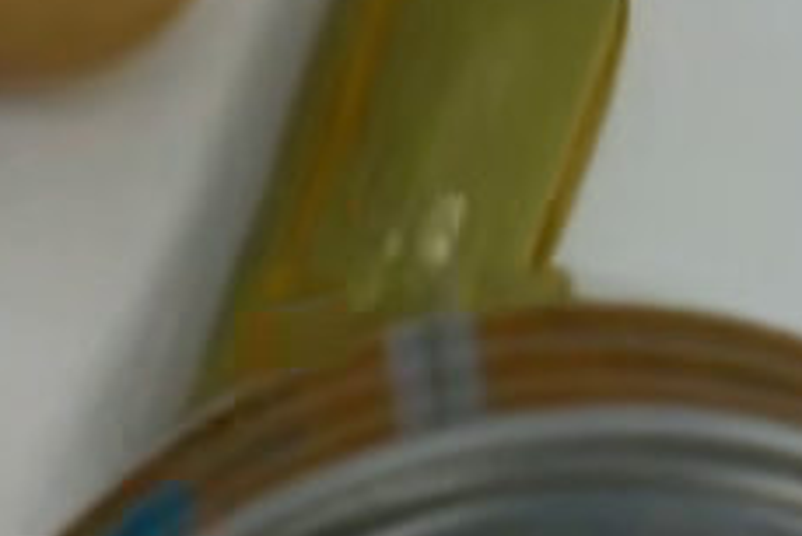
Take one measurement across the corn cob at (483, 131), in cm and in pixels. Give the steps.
Actual size ≈ 4.6 cm
Endpoints: (307, 69), (585, 167)
Size in the image = √((585 − 307)² + (167 − 69)²) = 295 px
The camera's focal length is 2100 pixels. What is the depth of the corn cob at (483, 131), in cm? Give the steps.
Depth = focal length × actual size ÷ size in the image = 2100 × 4.6 ÷ 295 = 32.7 cm
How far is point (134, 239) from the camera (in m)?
0.341
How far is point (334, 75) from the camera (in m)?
0.325
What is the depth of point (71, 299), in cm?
33.9
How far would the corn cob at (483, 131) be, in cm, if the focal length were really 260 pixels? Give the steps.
Depth = focal length × actual size ÷ size in the image = 260 × 4.6 ÷ 295 = 4.1 cm
